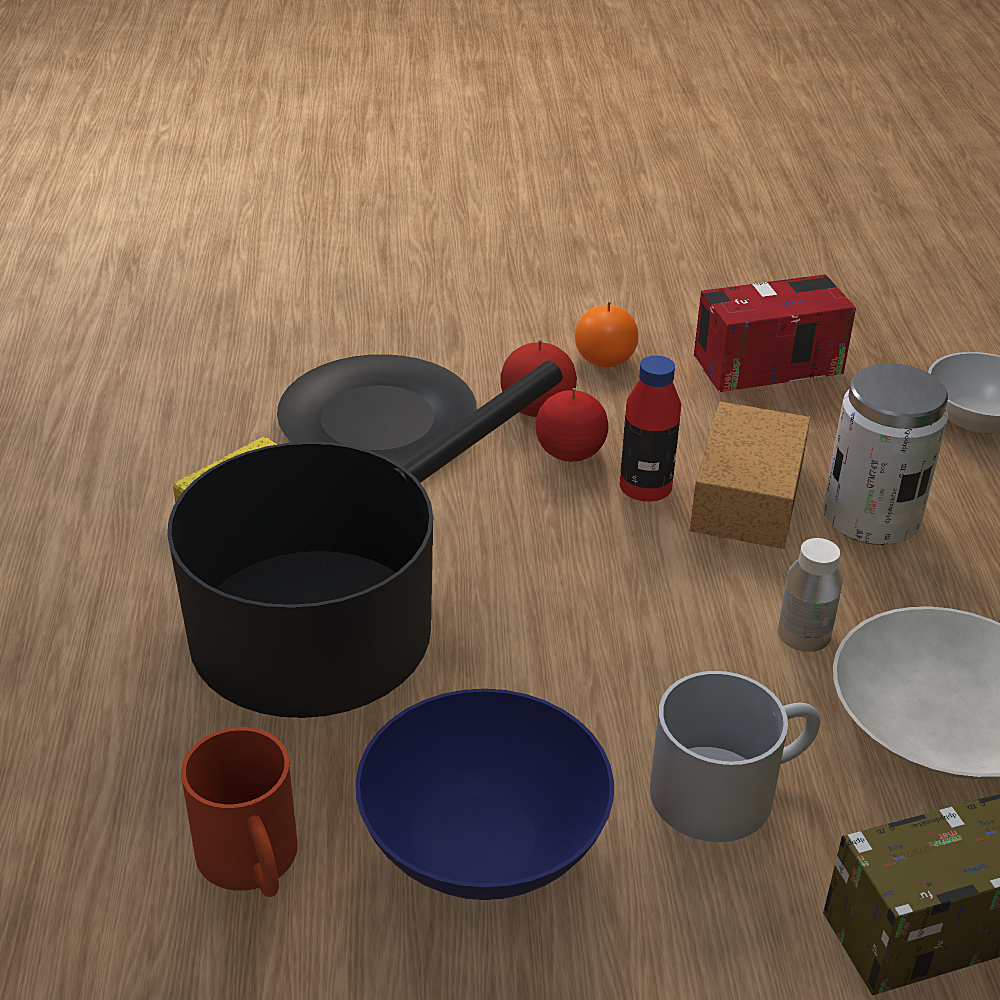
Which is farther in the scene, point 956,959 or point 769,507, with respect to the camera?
point 769,507

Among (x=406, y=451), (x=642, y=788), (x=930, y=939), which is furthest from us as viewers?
(x=406, y=451)

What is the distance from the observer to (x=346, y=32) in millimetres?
2224

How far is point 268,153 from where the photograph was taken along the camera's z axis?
1.893 meters

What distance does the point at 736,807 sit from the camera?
1.016 meters

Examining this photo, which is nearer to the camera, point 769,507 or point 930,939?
point 930,939

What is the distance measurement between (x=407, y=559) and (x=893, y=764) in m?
0.415

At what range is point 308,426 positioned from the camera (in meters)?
1.405

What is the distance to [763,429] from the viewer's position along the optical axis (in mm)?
1335

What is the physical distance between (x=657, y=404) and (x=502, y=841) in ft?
1.401

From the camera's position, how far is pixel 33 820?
3.417ft

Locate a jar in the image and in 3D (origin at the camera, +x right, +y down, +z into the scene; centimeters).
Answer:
(885, 453), at (31.9, -3.8, 123.1)

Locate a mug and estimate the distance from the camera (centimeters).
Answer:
[242,828], 96.0 centimeters

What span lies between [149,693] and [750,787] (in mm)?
461

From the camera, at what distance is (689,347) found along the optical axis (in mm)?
1545

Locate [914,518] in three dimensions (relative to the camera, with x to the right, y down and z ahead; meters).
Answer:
(0.357, 0.016, 1.282)

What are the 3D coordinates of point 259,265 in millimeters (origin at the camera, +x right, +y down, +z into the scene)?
(-269, -263, 1666)

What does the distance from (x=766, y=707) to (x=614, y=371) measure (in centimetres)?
54.0

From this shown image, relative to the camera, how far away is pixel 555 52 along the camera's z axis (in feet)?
7.141
